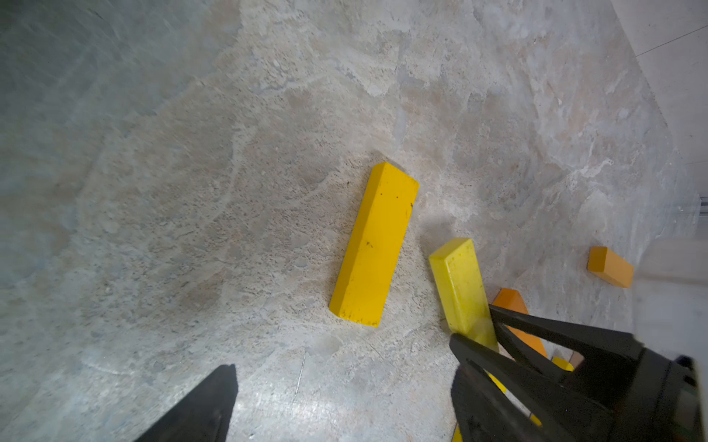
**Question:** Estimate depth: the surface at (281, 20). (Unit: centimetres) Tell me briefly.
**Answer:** The z-distance from the camera to the surface at (281, 20) is 12.7 centimetres.

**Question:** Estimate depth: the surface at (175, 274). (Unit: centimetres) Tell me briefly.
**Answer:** The z-distance from the camera to the surface at (175, 274) is 11.1 centimetres.

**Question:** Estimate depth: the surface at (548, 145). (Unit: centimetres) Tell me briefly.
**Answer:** The z-distance from the camera to the surface at (548, 145) is 24.7 centimetres.

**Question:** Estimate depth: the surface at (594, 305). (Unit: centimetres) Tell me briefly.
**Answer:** The z-distance from the camera to the surface at (594, 305) is 30.6 centimetres.

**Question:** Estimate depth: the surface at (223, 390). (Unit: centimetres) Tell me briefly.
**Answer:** The z-distance from the camera to the surface at (223, 390) is 8.5 centimetres.

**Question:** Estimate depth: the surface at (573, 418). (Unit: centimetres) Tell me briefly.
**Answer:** The z-distance from the camera to the surface at (573, 418) is 11.3 centimetres.

